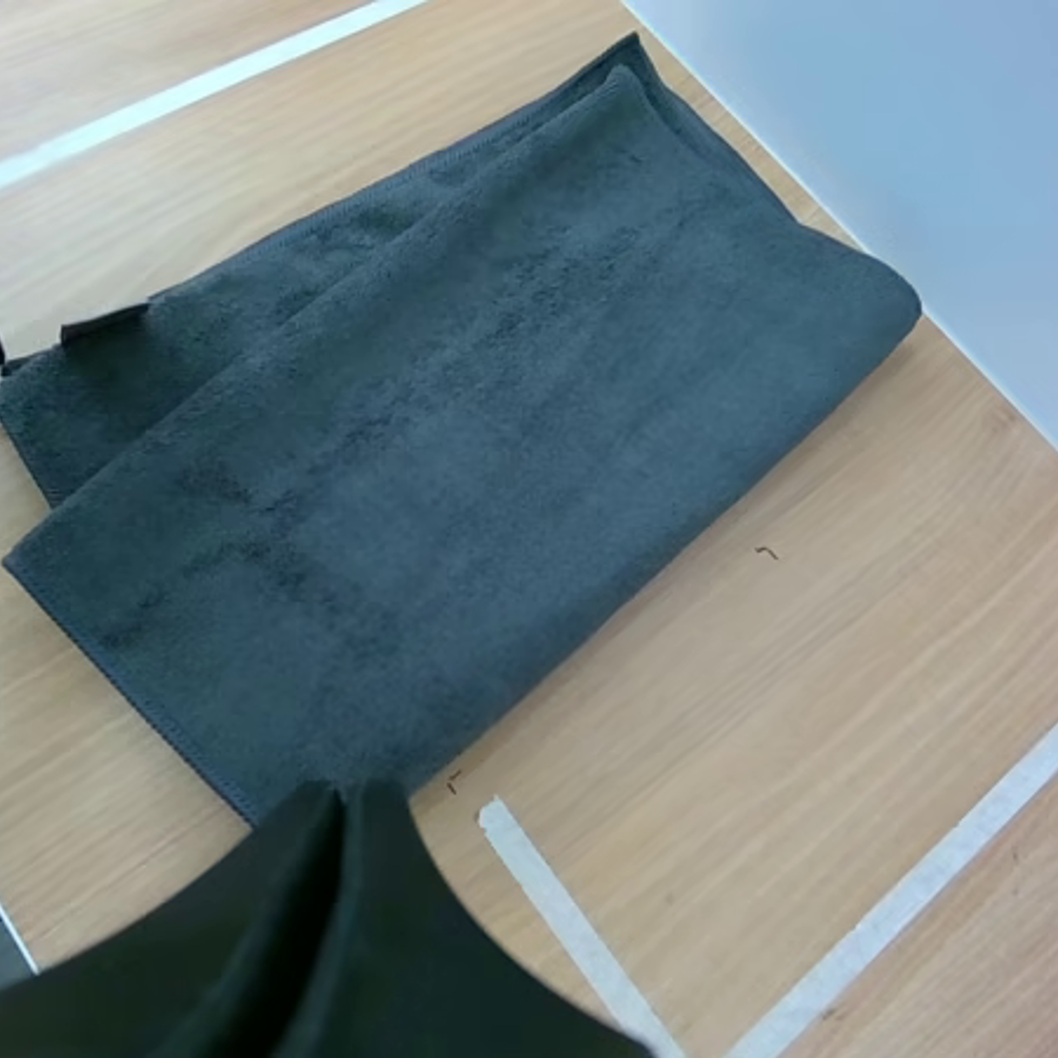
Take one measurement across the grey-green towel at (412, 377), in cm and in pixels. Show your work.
Actual size ≈ 21.0 cm
Endpoints: (280, 233), (620, 604)
Size in the image = √((620 - 280)² + (604 - 233)²) = 503 px
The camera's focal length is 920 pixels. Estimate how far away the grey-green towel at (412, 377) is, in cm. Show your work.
Depth = focal length × actual size / size in the image = 920 × 21.0 / 503 = 38.4 cm
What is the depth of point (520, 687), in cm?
33.5
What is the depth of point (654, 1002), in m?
0.305
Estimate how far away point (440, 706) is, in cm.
32.7
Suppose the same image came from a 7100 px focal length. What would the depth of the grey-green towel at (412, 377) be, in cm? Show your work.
Depth = focal length × actual size / size in the image = 7100 × 21.0 / 503 = 296.4 cm
